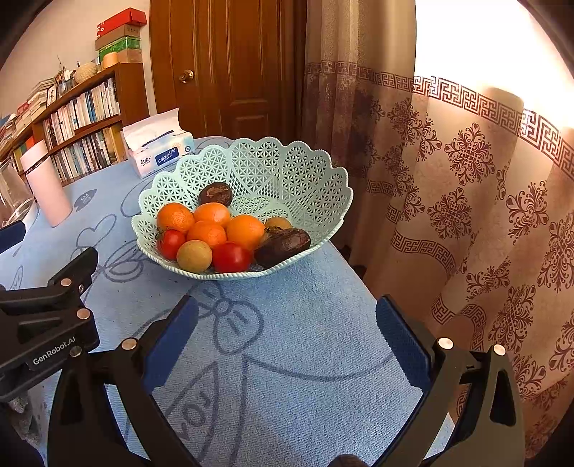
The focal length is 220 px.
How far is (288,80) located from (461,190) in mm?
946

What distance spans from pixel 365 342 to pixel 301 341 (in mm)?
48

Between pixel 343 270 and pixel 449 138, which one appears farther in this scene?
pixel 449 138

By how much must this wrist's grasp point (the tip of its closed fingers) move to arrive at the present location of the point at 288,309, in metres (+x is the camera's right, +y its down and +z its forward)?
(0.002, 0.022, 0.037)

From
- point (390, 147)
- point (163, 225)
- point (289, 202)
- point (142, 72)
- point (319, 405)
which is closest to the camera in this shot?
point (319, 405)

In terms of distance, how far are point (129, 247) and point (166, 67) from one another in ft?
3.648

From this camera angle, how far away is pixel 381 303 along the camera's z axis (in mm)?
100

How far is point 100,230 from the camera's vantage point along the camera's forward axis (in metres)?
0.234

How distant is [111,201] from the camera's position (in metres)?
0.286

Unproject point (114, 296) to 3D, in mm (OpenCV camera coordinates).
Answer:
(-168, 60, 164)

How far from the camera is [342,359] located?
0.132 m

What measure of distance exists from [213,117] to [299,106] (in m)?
0.451

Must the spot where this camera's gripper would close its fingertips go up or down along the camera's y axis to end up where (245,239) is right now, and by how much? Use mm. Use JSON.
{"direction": "up", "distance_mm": 33}

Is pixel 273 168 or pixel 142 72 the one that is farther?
pixel 142 72

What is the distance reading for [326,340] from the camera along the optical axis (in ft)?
0.474

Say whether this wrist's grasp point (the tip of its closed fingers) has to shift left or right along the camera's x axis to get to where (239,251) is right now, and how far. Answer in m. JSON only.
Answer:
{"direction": "left", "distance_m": 0.035}

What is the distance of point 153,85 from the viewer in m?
0.810

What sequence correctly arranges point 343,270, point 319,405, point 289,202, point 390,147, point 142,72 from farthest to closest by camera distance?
point 142,72
point 390,147
point 289,202
point 343,270
point 319,405

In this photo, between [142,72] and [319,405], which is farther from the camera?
[142,72]

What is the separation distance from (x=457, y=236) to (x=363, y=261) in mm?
574

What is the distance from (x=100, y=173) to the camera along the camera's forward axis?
0.380 m

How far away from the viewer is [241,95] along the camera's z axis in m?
0.942

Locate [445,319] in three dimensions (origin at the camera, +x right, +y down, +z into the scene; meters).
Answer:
(0.346, 0.181, 0.357)

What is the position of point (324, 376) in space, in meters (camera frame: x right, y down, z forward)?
(0.026, 0.094, 0.124)

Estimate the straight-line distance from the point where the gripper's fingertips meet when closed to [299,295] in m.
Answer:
0.050

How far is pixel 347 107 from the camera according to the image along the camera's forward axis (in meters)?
0.619

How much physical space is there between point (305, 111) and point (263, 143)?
69.3cm
